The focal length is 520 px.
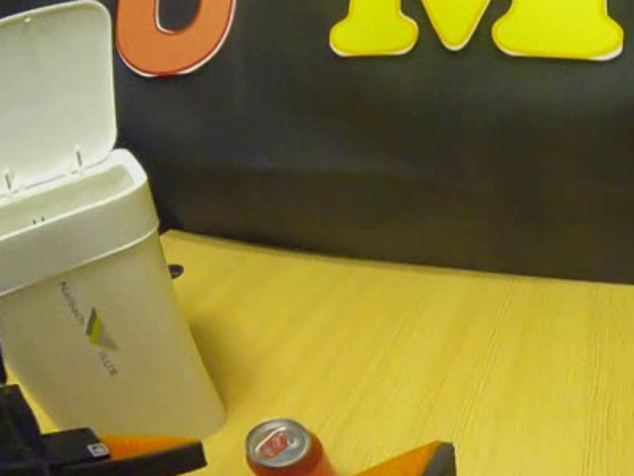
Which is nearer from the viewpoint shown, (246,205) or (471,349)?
(471,349)

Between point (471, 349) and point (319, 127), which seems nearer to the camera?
point (471, 349)

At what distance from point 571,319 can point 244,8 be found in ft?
2.141

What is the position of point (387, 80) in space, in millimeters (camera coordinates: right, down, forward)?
(74, -216, 593)

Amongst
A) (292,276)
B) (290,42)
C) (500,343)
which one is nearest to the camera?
(500,343)

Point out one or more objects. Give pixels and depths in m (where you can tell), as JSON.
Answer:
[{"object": "can", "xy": [286, 460], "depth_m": 0.329}, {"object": "bin", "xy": [83, 313]}]

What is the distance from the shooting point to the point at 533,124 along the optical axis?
52.7 cm

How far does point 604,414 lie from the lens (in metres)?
0.415

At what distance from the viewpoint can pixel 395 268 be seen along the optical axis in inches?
29.77

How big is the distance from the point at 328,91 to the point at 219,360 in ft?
1.309

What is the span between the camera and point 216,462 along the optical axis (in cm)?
46.8

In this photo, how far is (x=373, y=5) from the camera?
560mm

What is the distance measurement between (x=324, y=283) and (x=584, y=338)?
37.7 cm

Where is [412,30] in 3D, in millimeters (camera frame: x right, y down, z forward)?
(92, -273, 549)

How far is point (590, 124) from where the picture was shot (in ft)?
1.616

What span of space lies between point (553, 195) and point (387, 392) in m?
0.333

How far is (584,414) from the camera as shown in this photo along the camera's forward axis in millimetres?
424

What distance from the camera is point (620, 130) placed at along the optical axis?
1.573 feet
